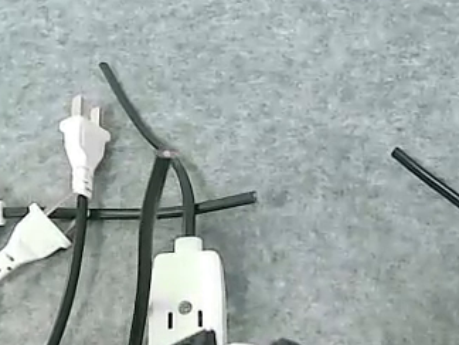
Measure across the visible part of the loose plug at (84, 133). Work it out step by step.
Actual size: about 4.0 cm
Edges: (77, 95), (93, 176)
Size in pixels = sqrt((93 - 77)^2 + (176 - 95)^2) = 83 px
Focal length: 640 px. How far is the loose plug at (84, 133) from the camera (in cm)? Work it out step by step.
Depth = focal length * actual size / size in pixels = 640 * 4.0 / 83 = 30.8 cm
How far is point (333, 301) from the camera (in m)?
0.270
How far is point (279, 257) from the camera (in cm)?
28.2
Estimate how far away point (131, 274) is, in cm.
28.7
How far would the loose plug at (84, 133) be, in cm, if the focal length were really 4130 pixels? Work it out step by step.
Depth = focal length * actual size / size in pixels = 4130 * 4.0 / 83 = 199.0 cm
